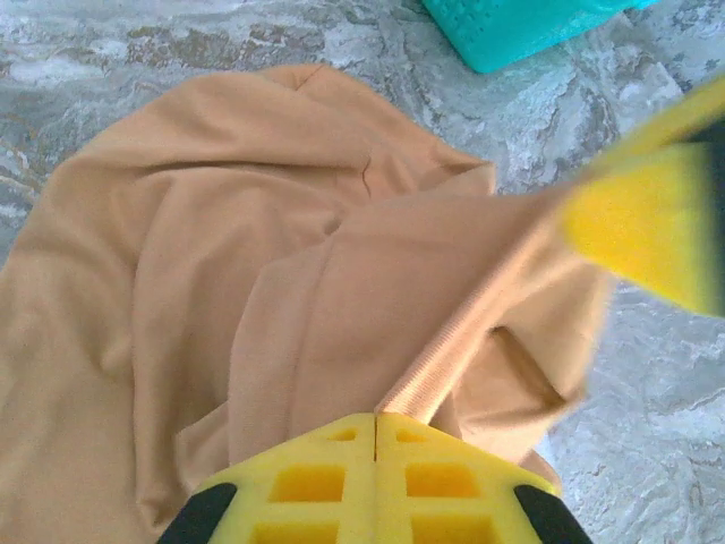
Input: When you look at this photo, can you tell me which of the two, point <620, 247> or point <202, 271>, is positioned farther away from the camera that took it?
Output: It would be point <202, 271>.
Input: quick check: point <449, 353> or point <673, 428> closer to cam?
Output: Pretty sure it's point <449, 353>.
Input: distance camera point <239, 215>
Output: About 0.200 meters.
